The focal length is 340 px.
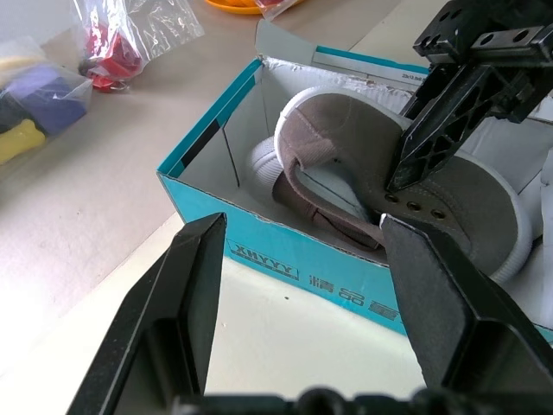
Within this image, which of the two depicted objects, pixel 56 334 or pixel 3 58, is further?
pixel 3 58

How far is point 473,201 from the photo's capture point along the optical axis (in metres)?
0.182

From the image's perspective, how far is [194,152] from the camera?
8.69 inches

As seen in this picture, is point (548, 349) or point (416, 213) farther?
point (416, 213)

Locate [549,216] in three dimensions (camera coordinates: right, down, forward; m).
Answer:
(0.135, 0.004, 0.166)

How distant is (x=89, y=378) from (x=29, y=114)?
0.391m

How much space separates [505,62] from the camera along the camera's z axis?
5.77 inches

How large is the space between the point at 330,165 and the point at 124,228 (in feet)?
0.652

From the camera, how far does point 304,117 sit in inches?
6.35

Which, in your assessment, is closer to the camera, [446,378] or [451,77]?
[446,378]

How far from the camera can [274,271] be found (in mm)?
226

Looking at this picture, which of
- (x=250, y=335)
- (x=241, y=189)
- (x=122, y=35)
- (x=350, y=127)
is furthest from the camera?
(x=122, y=35)

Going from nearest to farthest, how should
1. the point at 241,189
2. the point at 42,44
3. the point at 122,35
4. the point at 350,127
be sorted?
the point at 350,127 < the point at 241,189 < the point at 122,35 < the point at 42,44

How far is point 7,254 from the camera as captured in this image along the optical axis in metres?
0.287

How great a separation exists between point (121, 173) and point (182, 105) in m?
0.105

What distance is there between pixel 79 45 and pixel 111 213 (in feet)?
0.775

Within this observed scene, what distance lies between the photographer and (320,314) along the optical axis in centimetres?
22.1

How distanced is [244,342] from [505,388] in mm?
175

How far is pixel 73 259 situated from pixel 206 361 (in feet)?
0.829

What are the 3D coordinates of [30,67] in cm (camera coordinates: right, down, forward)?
(-26.2, -15.1, 35.6)

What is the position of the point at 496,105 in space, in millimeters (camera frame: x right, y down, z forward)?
(106, -50, 162)

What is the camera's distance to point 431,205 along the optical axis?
183mm

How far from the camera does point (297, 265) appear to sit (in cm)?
20.1
